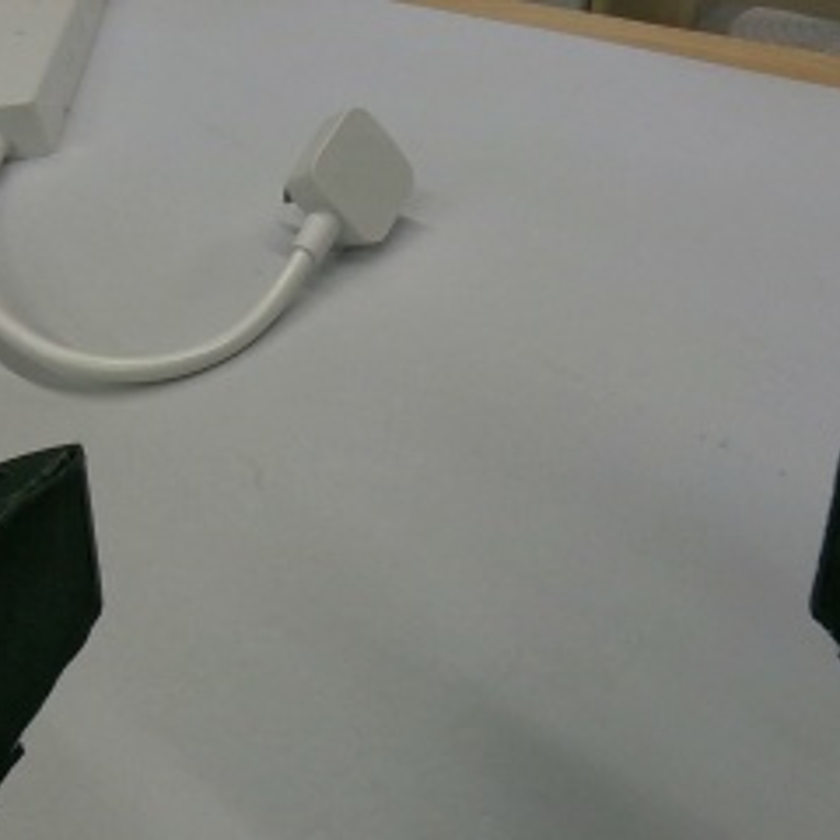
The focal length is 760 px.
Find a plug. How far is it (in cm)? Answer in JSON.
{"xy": [351, 176], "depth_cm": 24.5}
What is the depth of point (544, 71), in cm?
35.8
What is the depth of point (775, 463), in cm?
18.8
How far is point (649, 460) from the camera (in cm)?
19.1
